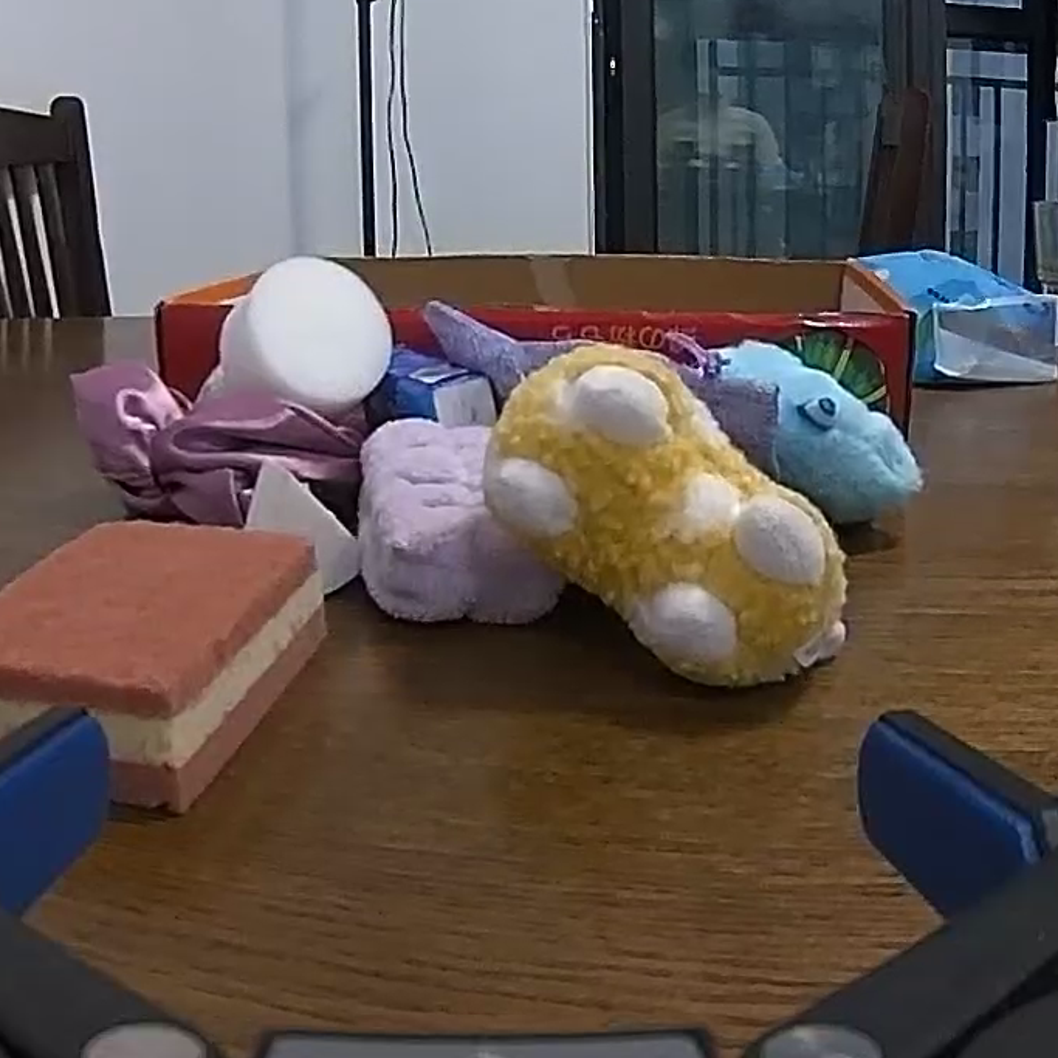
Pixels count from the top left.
Interpolating halfway from the yellow plush paw toward the blue plush, is the new point to the left or right of where you started?

Right

Suppose two grippers wait at opposite side edges of the image. Which one, right or left, has the shorter reach to the blue plush?

Right

